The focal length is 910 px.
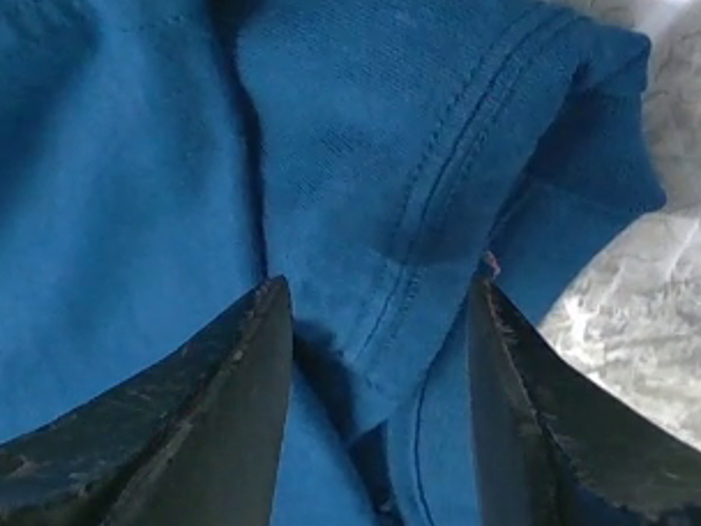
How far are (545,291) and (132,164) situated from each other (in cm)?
8.1

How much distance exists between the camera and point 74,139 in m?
0.175

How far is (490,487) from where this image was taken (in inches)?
4.38

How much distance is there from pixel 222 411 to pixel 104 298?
10.9cm

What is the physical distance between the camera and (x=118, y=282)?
0.198 m

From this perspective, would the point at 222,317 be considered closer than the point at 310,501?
Yes

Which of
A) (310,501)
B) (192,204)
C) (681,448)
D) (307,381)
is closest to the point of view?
(681,448)

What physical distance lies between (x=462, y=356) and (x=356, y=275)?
0.038m

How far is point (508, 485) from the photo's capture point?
0.092m

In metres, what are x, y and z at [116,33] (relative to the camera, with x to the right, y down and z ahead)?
(-0.039, -0.038, 0.152)

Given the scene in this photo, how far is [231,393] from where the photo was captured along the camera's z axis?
4.16 inches

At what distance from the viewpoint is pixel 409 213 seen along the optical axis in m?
0.153

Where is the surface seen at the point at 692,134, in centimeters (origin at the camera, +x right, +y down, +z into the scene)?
(5.6, -2.1, 14.3)

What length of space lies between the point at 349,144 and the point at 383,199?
1.1 centimetres

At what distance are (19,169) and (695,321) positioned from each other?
135 mm

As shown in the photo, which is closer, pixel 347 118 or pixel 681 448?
pixel 681 448

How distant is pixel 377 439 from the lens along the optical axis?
8.67 inches

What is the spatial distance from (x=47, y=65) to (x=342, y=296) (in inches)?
2.68

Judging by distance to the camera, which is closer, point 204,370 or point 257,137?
point 204,370

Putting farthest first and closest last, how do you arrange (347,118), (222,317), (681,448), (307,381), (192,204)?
(307,381)
(192,204)
(347,118)
(222,317)
(681,448)

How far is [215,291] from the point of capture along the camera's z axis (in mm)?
186

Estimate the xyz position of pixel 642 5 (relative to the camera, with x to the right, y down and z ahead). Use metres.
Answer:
(0.045, -0.039, 0.133)

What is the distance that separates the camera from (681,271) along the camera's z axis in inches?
6.32
